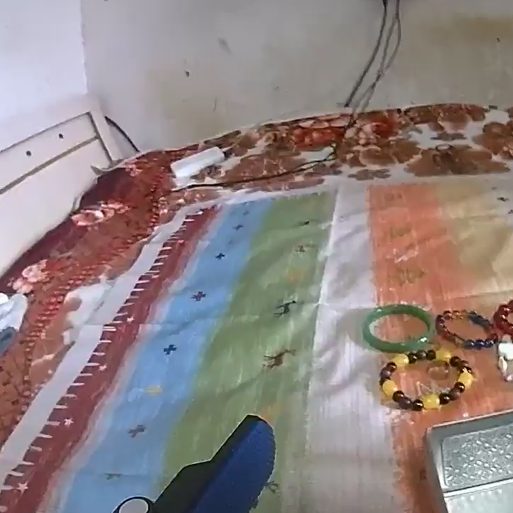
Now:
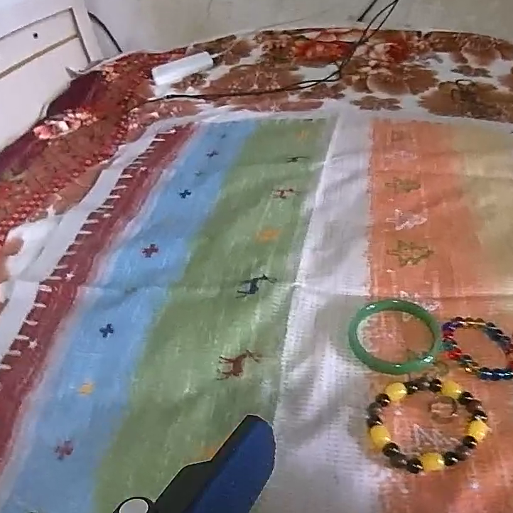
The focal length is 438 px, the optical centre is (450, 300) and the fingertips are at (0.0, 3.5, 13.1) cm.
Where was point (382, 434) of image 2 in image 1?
[391, 386]
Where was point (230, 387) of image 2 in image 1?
[274, 373]
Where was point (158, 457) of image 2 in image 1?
[218, 424]
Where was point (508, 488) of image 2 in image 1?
[492, 414]
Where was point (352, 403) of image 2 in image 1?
[368, 371]
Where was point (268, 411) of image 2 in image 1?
[303, 385]
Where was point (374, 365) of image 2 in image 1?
[383, 348]
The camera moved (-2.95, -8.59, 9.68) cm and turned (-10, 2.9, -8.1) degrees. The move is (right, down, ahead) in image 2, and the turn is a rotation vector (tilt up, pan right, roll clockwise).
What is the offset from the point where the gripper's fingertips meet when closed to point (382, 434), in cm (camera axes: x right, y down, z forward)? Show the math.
Match in image 1: (391, 386)
Lens distortion: small
Corrected for the turn = (391, 386) rotated by (10, -2.9, 8.1) degrees = (363, 299)
Shift in y = 299 − 434 = -135 px
Pixels from centre = 299 − 300 = -1 px
Depth = (focal length × move down − pixels from centre × move ahead) / shift = (438 × (-8.59) − (-1) × 9.68) / (-135) = (-3762.42 − (-9.68)) / (-135) = -3752.74 / (-135) = 27.8 cm
Right of the camera ≈ -4.5 cm
Down from the camera ≈ 8.9 cm
Offset = (right, down, depth) − fingertips = (-4.5, 8.9, 27.8) − (0.0, 3.5, 13.1) = (-4.5, 5.4, 14.7) cm
If I closed now, would that point be between the fingertips? no
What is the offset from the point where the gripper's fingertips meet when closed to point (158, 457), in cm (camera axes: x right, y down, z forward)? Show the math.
Match in image 1: (218, 424)
Lens distortion: too large to triangulate
Estimated depth ≈ 22.5 cm
Right of the camera ≈ -19.0 cm
Down from the camera ≈ 10.3 cm
Offset = (right, down, depth) − fingertips = (-19.0, 10.3, 22.5) − (0.0, 3.5, 13.1) = (-19.0, 6.8, 9.4) cm
If I closed now, would that point be between the fingertips? no
